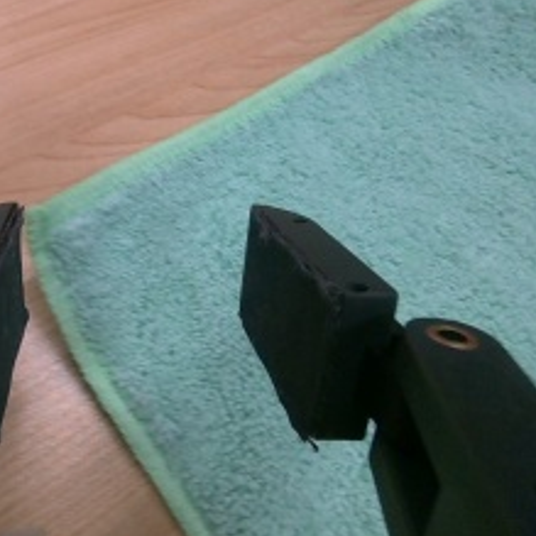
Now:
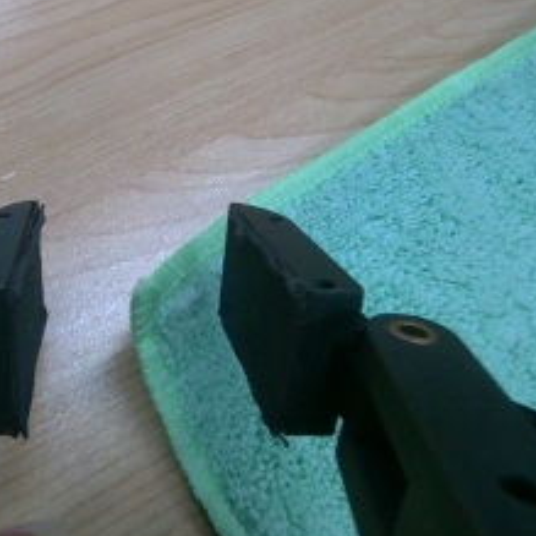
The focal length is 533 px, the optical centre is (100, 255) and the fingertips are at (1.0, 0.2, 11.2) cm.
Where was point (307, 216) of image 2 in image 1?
[181, 172]
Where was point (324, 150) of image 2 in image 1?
[196, 122]
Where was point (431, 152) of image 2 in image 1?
[287, 125]
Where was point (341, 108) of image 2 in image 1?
[218, 95]
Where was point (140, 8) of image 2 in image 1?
[53, 20]
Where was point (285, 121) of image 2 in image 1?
[170, 105]
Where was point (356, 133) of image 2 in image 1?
[224, 109]
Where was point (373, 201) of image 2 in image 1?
[238, 162]
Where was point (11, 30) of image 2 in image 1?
out of view
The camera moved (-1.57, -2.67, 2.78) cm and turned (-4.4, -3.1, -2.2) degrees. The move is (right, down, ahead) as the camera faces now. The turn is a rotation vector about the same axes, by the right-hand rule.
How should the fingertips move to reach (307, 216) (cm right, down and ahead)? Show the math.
Same point in image 1: (181, 172)
Lens distortion: small
Corrected for the turn = (181, 172) rotated by (4.4, 3.1, 2.2) degrees = (216, 132)
Shift in x = 216 - 307 = -91 px
Pixels from centre = 216 - 100 = 116 px
Depth = (focal length * move right - pixels from centre * move ahead) / shift = (533 * (-1.57) - 116 * 2.78) / (-91) = (-836.81 - 322.48) / (-91) = -1159.29 / (-91) = 12.7 cm
Right of the camera = (x - centre x) * depth / focal length = (307 - 100) * 12.7 / 533 = 4.9 cm
Down from the camera = (y - centre y) * depth / focal length = (216 - 255) * 12.7 / 533 = -0.9 cm
Offset = (right, down, depth) - fingertips = (4.9, -0.9, 12.7) - (1.0, 0.2, 11.2) = (3.9, -1.1, 1.5) cm
Would the fingertips close on that exact spot? no
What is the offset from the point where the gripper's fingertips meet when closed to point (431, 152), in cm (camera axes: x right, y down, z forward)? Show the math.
Same point in image 1: (287, 125)
Lens distortion: small
Corrected for the turn = (287, 125) rotated by (4.4, 3.1, 2.2) degrees = (331, 86)
Shift in x = 331 - 431 = -100 px
Pixels from centre = 331 - 100 = 231 px
Depth = (focal length * move right - pixels from centre * move ahead) / shift = (533 * (-1.57) - 231 * 2.78) / (-100) = (-836.81 - 642.18) / (-100) = -1478.99 / (-100) = 14.8 cm
Right of the camera = (x - centre x) * depth / focal length = (431 - 100) * 14.8 / 533 = 9.2 cm
Down from the camera = (y - centre y) * depth / focal length = (152 - 255) * 14.8 / 533 = -2.9 cm
Offset = (right, down, depth) - fingertips = (9.2, -2.9, 14.8) - (1.0, 0.2, 11.2) = (8.2, -3.1, 3.6) cm
Would the fingertips close on that exact spot? no
